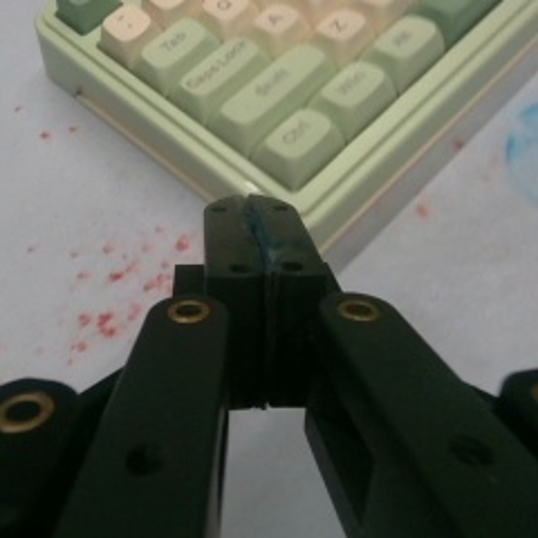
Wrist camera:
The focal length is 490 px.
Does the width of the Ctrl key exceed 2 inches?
No
